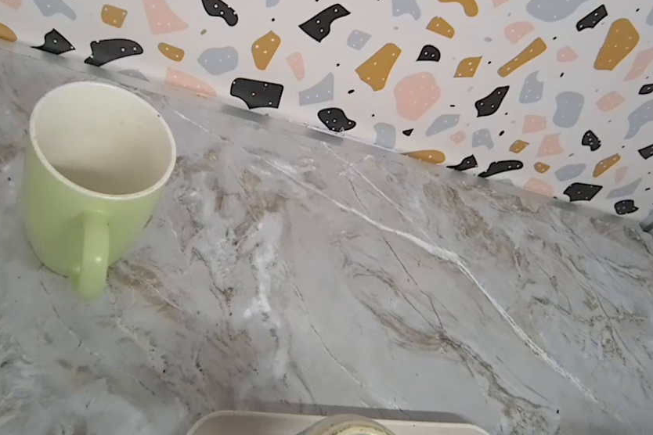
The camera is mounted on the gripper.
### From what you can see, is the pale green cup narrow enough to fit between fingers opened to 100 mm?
yes

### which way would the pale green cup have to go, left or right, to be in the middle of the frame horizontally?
right

